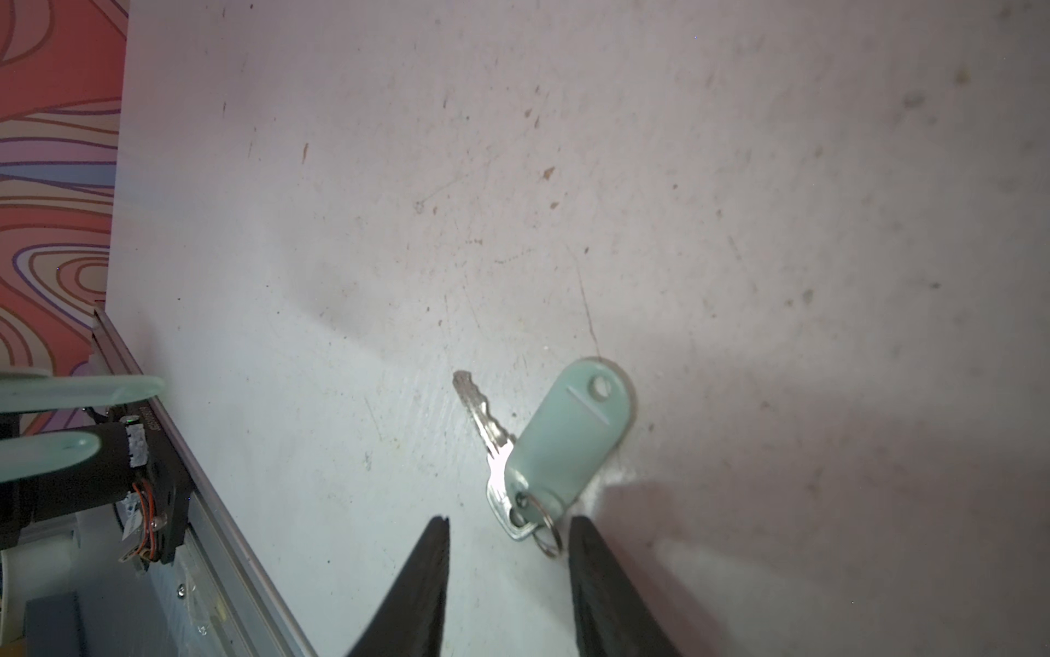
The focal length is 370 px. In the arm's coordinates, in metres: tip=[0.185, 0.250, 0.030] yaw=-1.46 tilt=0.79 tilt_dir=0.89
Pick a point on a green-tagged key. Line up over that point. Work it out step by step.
Green-tagged key: pixel (488, 420)
Going straight down, the gripper lands at: (535, 512)
Error right in the picture ≈ -0.017 m
Error up in the picture ≈ 0.024 m
Picture right, in the arm's axes = (cos(yaw), sin(yaw)) = (cos(-1.46), sin(-1.46)) = (0.111, -0.994)
Picture up, in the arm's axes = (-sin(yaw), cos(yaw)) = (0.994, 0.111)
Move = error right × picture right + error up × picture up = -0.017 × (0.111, -0.994) + 0.024 × (0.994, 0.111) = (0.022, 0.020) m
New position = tip + move = (0.185, 0.250) + (0.022, 0.020) = (0.207, 0.270) m
Distance to move = √(0.022² + 0.020²) = 0.030 m
Lined up before the move (within 0.02 m)? 0.030 ≥ 0.02, so no
